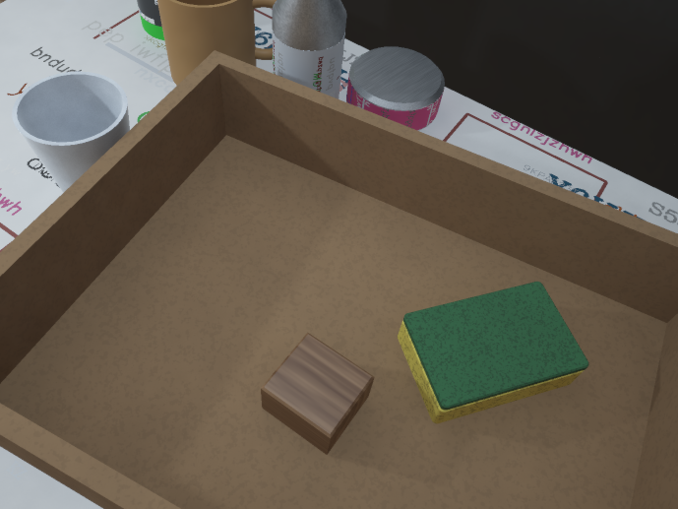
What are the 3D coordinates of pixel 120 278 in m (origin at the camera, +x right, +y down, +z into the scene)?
(-0.155, 0.017, 0.417)

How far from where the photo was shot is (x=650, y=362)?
0.412m

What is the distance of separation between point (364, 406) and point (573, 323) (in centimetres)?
16.7

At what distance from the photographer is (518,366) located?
368 millimetres

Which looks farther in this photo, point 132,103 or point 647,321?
point 132,103

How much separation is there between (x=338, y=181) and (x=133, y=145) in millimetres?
164

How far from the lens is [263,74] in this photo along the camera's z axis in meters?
0.447

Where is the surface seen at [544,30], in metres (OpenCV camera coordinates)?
(0.237, -0.258, 0.690)

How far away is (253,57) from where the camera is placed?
538 millimetres

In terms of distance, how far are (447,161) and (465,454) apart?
0.196m

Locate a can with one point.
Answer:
(397,86)

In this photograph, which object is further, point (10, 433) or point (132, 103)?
point (132, 103)

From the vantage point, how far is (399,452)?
1.184ft

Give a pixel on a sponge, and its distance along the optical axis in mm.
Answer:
(489, 350), 372 mm

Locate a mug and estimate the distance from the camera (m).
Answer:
(209, 22), 0.477 m

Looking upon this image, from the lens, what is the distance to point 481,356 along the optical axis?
0.370 meters

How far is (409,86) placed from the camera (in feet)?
1.689

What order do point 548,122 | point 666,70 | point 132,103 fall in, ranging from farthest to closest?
point 548,122, point 666,70, point 132,103

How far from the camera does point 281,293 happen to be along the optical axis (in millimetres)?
420

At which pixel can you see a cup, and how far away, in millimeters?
(71, 119), 444 millimeters

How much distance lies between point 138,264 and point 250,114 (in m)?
0.149
